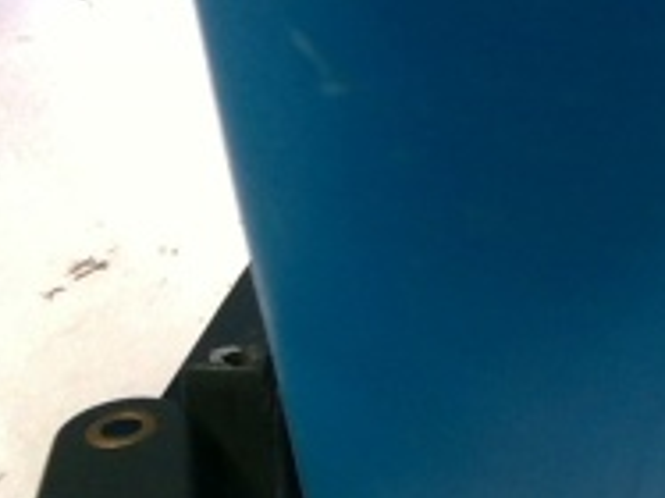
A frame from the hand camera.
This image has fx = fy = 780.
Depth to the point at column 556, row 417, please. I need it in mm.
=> 51 millimeters.
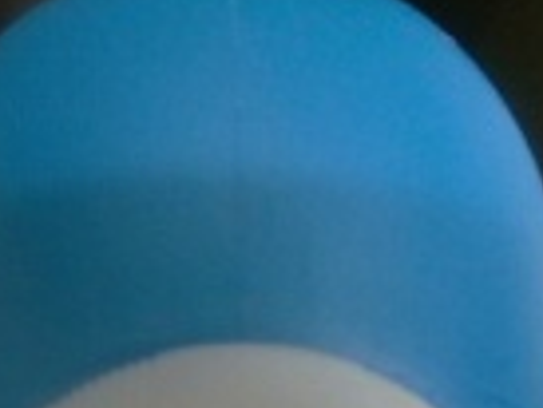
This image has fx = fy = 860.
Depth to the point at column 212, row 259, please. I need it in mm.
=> 68 millimeters.
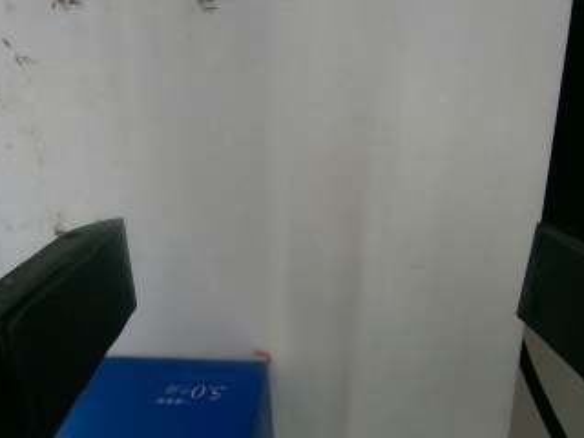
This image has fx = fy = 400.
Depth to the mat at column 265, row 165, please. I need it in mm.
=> 201 millimeters.
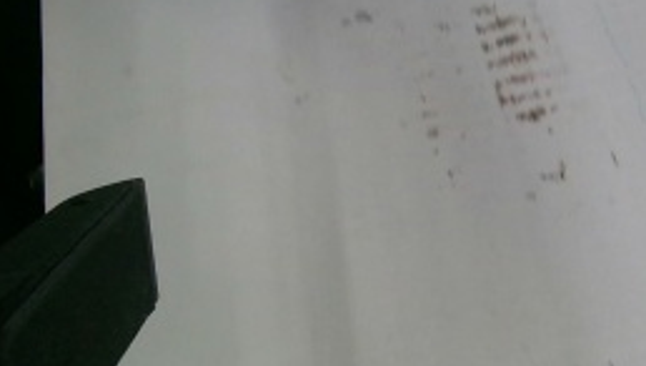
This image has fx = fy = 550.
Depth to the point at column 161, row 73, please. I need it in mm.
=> 275 millimeters.
